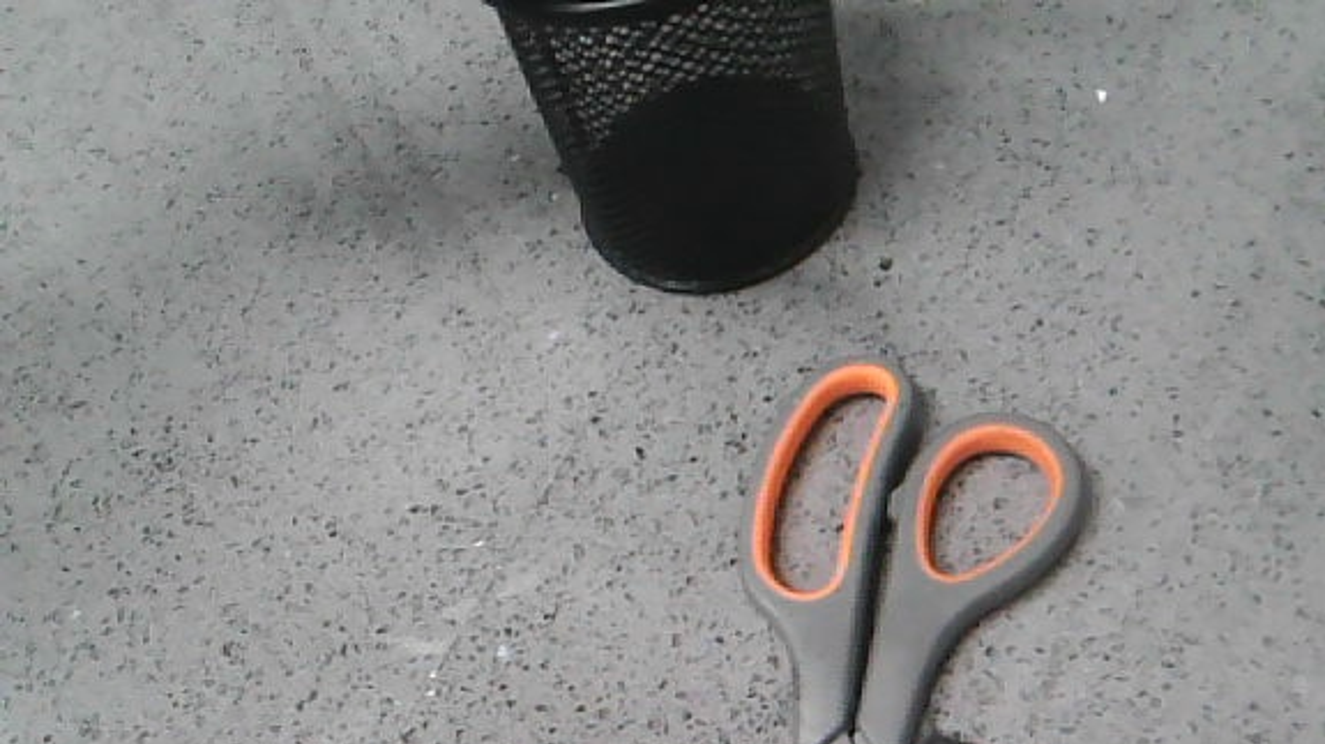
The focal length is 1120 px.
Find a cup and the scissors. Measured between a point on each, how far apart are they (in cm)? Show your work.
Cup: pixel (694, 127), depth ~ 27.5 cm
Scissors: pixel (858, 694), depth ~ 25.0 cm
Gap in the image plane ~ 13.9 cm
Depth gap = 27.5 - 25.0 = 2.5 cm
Straight-line distance = sqrt(gap in the image plane**2 + depth gap**2) = sqrt(13.9**2 + 2.5**2) = 14.1 cm
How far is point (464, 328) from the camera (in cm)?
32.7
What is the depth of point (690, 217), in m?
0.301
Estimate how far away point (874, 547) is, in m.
0.263
